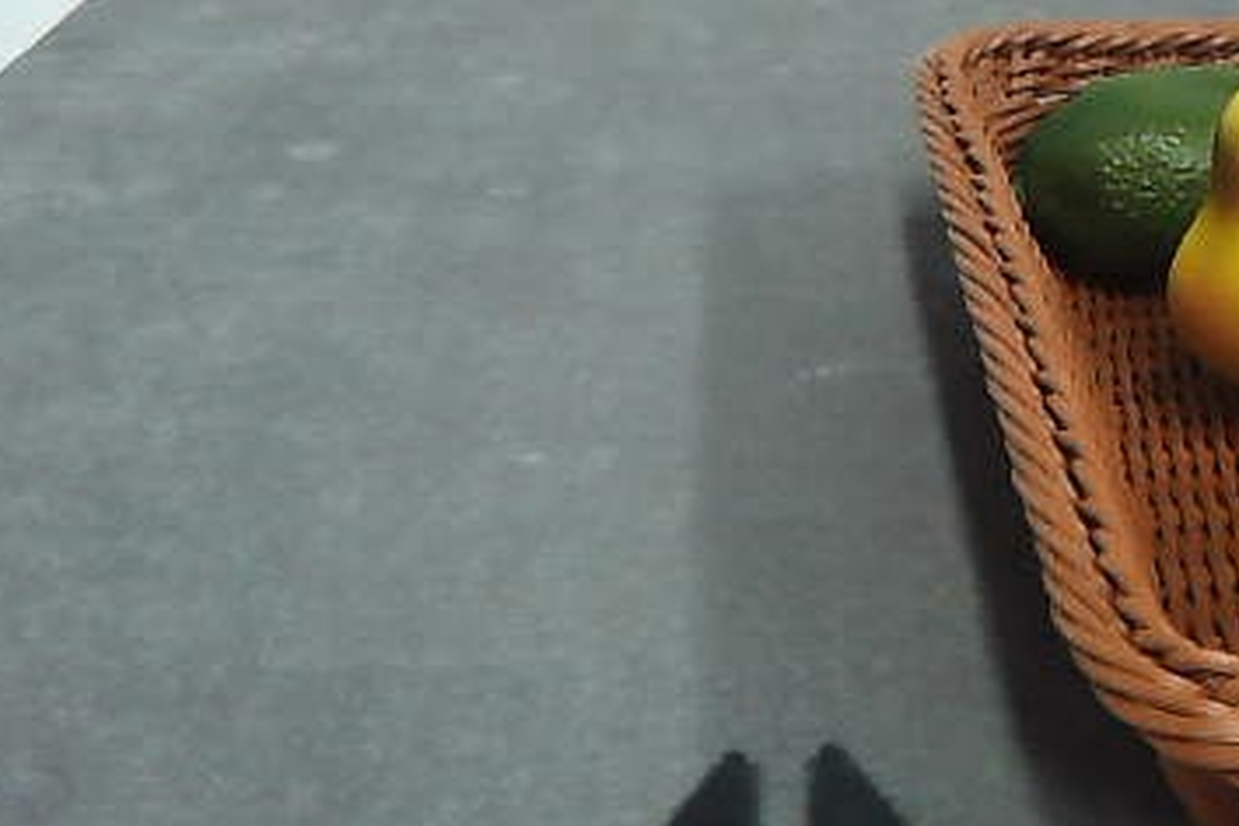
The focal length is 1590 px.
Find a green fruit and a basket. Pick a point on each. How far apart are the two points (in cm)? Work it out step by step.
Green fruit: pixel (1114, 169), depth ~ 40.0 cm
Basket: pixel (1191, 502), depth ~ 34.3 cm
Offset across the image ~ 8.1 cm
Depth offset = 40.0 - 34.3 = 5.7 cm
Distance = sqrt(offset across the image**2 + depth offset**2) = sqrt(8.1**2 + 5.7**2) = 9.9 cm
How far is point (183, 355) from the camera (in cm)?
41.7
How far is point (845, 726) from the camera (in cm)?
30.1
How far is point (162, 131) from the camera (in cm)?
54.9
